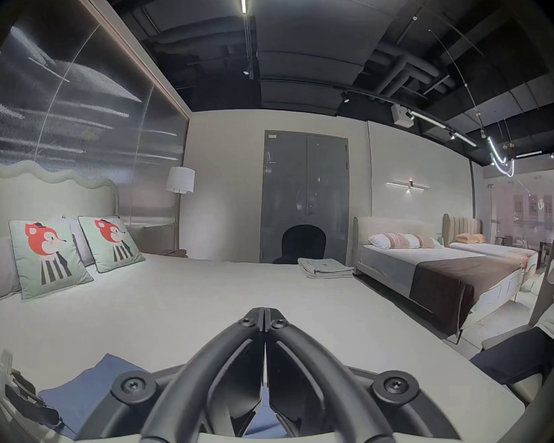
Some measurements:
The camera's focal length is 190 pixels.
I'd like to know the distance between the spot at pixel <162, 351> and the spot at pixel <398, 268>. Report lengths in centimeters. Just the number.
215.3
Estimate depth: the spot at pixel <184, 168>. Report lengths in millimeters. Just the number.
2079
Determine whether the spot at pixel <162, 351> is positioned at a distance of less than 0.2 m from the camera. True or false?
False.
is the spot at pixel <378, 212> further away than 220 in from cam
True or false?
False.
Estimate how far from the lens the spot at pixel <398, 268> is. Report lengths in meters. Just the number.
1.736
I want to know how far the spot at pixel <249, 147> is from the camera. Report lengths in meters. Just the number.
2.913
